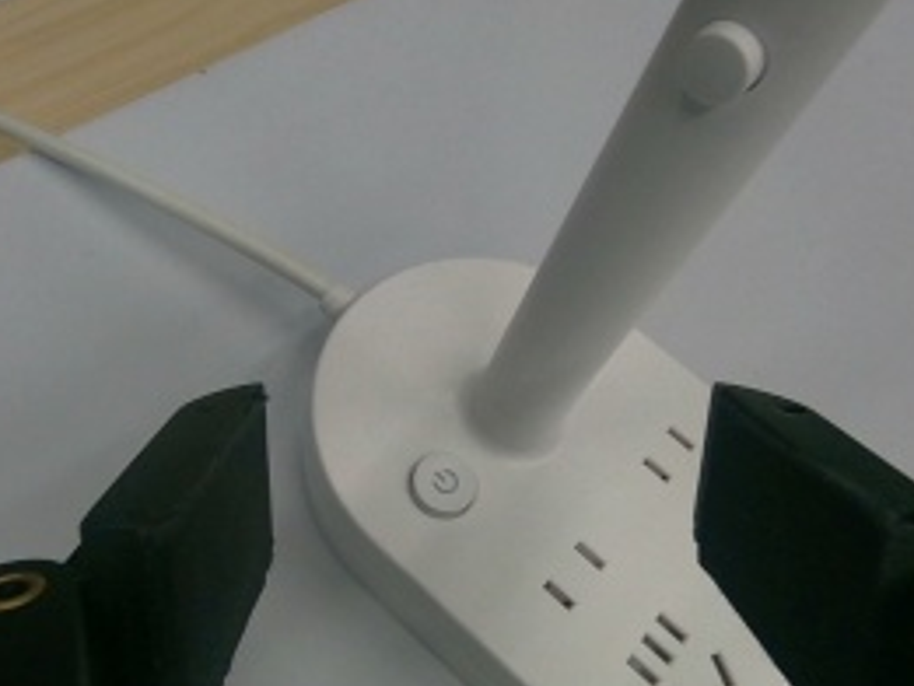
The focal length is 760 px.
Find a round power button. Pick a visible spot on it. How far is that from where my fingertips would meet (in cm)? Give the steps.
Where the fingertips would meet: pixel (481, 439), depth ≈ 11.4 cm
Round power button: pixel (446, 488), depth ≈ 17.8 cm
Ahead = object depth - fingertip depth = 17.8 - 11.4 = 6.4 cm
Right of the fingertips ≈ -0.3 cm
Down from the fingertips ≈ 1.6 cm
Distance = √(ahead² + right² + down²) = √(6.4² + (-0.3)² + 1.6²) = 6.6 cm
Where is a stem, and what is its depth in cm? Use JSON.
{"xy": [621, 232], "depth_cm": 12.3}
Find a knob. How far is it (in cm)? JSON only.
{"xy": [723, 61], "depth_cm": 9.2}
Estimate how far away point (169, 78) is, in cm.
29.4
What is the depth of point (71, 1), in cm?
30.6
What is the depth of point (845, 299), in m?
0.28
